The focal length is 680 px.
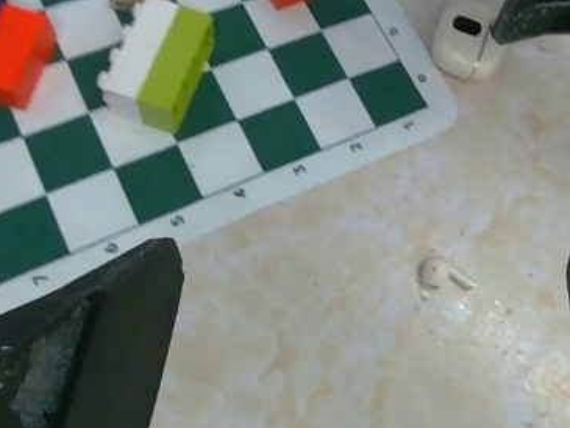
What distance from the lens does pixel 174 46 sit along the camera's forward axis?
14.86 inches

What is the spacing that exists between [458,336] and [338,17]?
0.211m

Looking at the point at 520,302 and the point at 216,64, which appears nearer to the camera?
the point at 520,302

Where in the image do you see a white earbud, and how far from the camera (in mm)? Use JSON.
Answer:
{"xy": [442, 272], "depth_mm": 371}

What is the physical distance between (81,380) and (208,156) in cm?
29.1

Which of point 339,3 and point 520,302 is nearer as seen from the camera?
point 520,302

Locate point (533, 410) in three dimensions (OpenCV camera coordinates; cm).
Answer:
(13.7, 10.8, 36.3)

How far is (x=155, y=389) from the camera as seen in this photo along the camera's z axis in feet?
0.465

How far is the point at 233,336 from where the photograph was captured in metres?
0.365

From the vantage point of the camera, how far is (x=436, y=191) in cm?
39.7

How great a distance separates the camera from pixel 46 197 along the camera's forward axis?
14.98 inches

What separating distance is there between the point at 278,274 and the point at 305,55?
0.454 feet

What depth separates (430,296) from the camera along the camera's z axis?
378 mm

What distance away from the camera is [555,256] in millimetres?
390

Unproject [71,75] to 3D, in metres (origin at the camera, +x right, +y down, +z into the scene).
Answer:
(-0.122, -0.080, 0.403)

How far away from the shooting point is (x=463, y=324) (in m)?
0.375

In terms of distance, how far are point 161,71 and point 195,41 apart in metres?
0.026

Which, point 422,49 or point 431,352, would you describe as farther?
point 422,49
